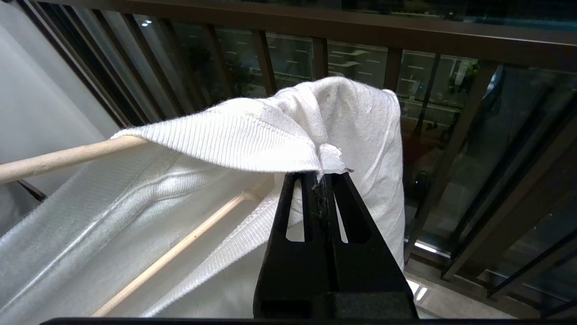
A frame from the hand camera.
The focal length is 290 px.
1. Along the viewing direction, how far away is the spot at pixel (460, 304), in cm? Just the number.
80.5
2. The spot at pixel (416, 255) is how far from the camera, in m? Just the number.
0.869
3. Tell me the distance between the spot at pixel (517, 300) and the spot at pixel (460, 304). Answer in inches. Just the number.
5.3
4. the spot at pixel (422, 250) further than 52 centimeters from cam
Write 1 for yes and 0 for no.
1
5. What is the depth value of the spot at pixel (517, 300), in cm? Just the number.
74.3
